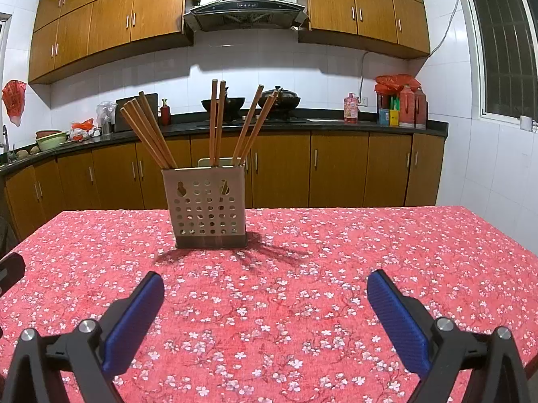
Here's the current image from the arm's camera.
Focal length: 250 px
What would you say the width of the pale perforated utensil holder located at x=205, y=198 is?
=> ~0.131 metres
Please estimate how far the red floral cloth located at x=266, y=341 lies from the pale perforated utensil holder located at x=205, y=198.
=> ~0.239 metres
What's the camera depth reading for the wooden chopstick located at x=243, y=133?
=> ~0.333 metres
